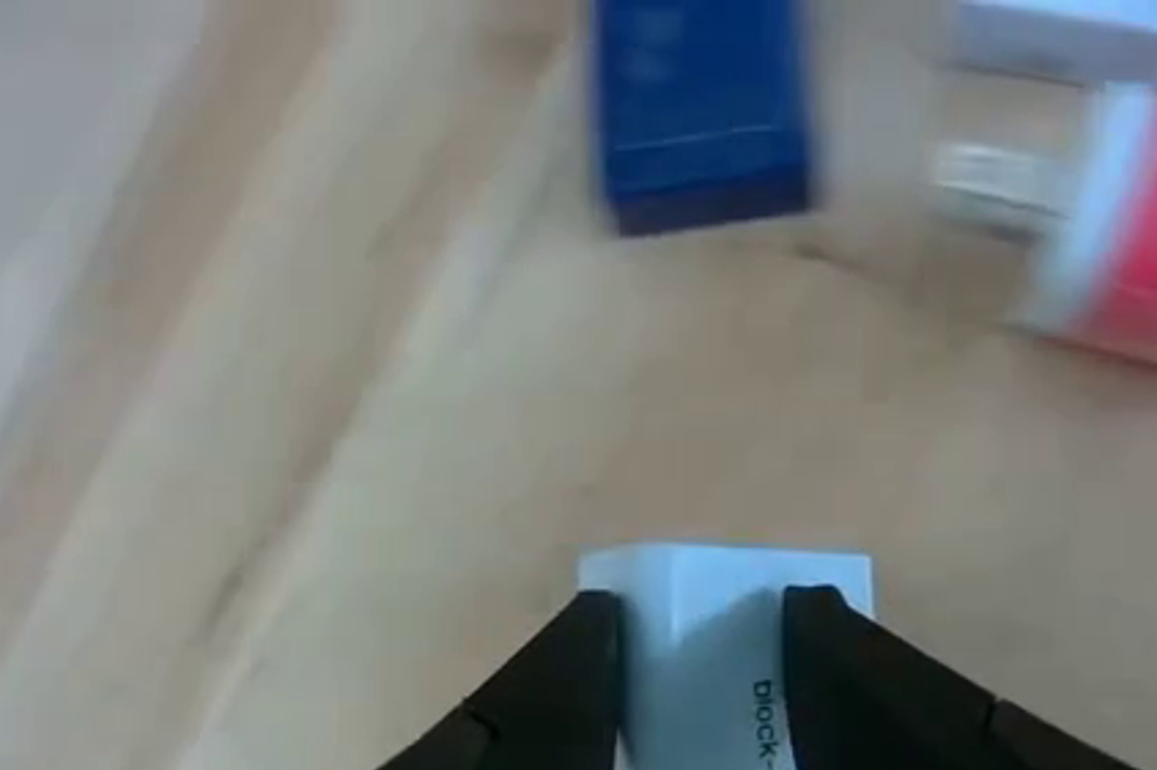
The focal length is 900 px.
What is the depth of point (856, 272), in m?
0.136
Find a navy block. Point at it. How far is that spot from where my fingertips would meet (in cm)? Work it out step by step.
Where the fingertips would meet: at (722, 645), depth ≈ 10.9 cm
Navy block: at (703, 105), depth ≈ 12.9 cm
Forward = object depth - fingertip depth = 12.9 - 10.9 = 2.0 cm
Right of the fingertips ≈ -0.1 cm
Down from the fingertips ≈ -7.5 cm
Straight-line distance = √(forward² + right² + down²) = √(2.0² + (-0.1)² + (-7.5)²) = 7.8 cm
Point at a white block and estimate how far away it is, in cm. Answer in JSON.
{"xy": [1087, 42], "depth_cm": 13.3}
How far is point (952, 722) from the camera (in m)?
0.070
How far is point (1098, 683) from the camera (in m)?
0.120
